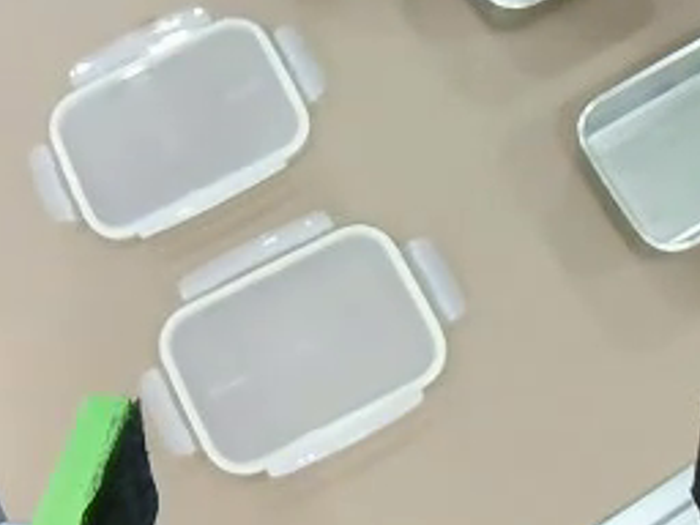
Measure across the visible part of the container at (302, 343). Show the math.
Real size ≈ 16.3 cm
Edge pixels: (248, 244), (348, 445)
Size in pixels = sqrt((348 - 248)^2 + (445 - 244)^2) = 225 px
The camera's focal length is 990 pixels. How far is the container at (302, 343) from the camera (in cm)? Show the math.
Depth = focal length * real size / size in pixels = 990 * 16.3 / 225 = 71.7 cm
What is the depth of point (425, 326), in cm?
70.0
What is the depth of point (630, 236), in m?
0.73
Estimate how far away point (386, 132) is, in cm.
75.3
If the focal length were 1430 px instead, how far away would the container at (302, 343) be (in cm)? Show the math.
Depth = focal length * real size / size in pixels = 1430 * 16.3 / 225 = 103.6 cm
